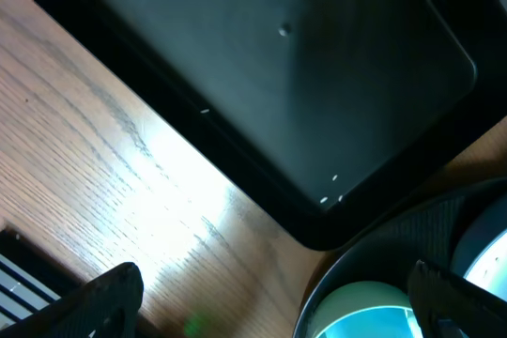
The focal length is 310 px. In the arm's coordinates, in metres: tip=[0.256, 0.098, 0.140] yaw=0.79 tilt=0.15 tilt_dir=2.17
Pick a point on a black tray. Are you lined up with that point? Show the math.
Black tray: pixel (329, 95)
Where the gripper would land: (270, 153)
Error right in the image ≈ 0.044 m
Error up in the image ≈ 0.045 m
Image right, in the arm's axes = (cos(yaw), sin(yaw)) = (cos(0.79), sin(0.79)) = (0.704, 0.710)
Image up, in the arm's axes = (-sin(yaw), cos(yaw)) = (-0.710, 0.704)
Move = error right × image right + error up × image up = 0.044 × (0.704, 0.710) + 0.045 × (-0.710, 0.704) = (-0.001, 0.063) m
Target = tip + move = (0.256, 0.098) + (-0.001, 0.063) = (0.255, 0.161) m
Length of the move = √((-0.001)² + 0.063²) = 0.063 m
Lined up (within 0.02 m)? 0.063 ≥ 0.02, so no
